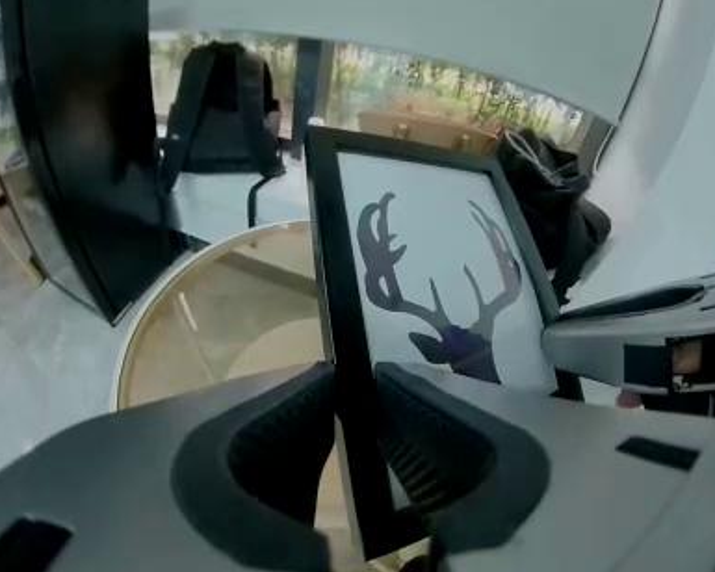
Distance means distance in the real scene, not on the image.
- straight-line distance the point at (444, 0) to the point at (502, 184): 63.8 centimeters
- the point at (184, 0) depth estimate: 48.8 centimeters
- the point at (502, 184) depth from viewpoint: 16.5 centimeters
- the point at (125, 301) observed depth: 76.0 centimeters
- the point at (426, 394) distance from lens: 8.3 centimeters
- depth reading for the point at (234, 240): 48.0 centimeters
